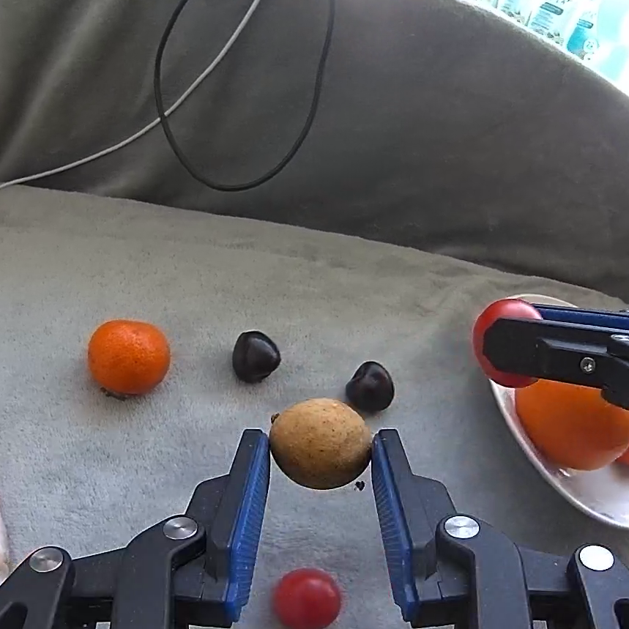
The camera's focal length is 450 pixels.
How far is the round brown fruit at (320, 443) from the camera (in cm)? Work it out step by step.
Actual size: about 2.5 cm
Endpoints: (320, 398), (320, 489)
Apparent size = 489 - 398 = 91 px
Depth = focal length * actual size / apparent size = 450 * 2.5 / 91 = 12.4 cm
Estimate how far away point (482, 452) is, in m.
0.219
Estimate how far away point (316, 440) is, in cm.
11.4
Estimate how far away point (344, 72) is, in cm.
25.8
